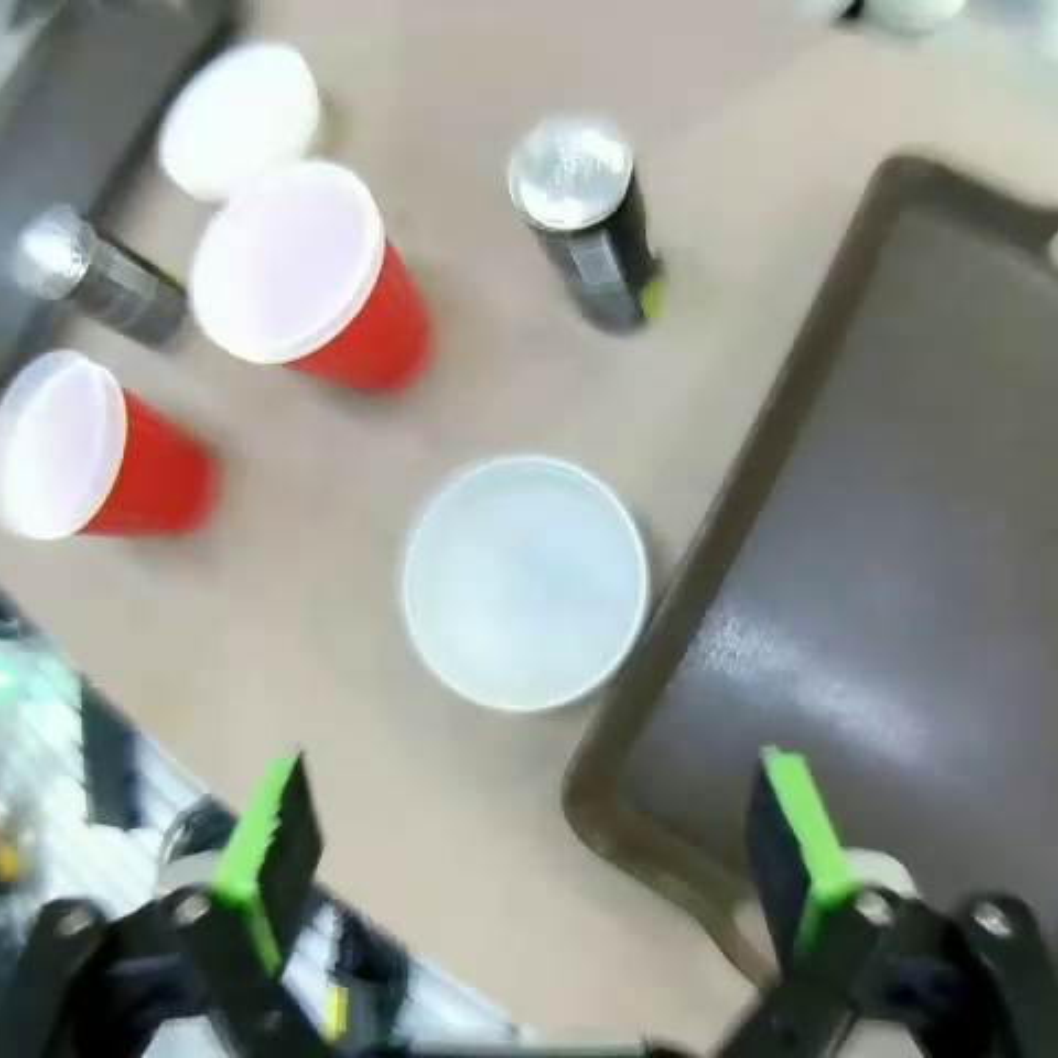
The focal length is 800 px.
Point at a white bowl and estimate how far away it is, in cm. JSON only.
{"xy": [523, 556], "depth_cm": 39.5}
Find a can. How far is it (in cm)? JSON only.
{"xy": [571, 181], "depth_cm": 29.3}
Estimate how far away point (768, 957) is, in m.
0.325
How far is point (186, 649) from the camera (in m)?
0.459
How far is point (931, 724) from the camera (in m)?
0.328
